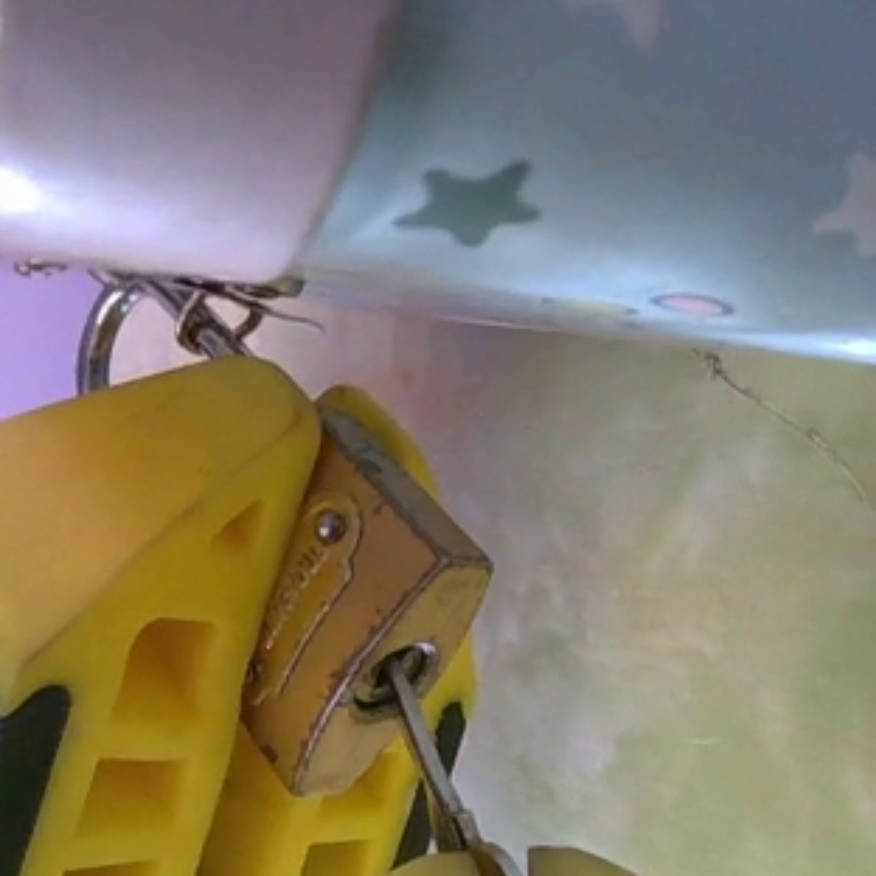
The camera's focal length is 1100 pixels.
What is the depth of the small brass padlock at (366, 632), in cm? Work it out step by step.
Actual size ≈ 3.3 cm
Edges: (326, 794), (407, 473)
Size in pixels = sqrt((407 - 326)^2 + (794 - 473)^2) = 331 px
Distance = focal length * actual size / size in pixels = 1100 * 3.3 / 331 = 11.0 cm
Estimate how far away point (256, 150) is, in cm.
6.1
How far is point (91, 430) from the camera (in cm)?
10.6
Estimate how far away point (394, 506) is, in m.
0.10
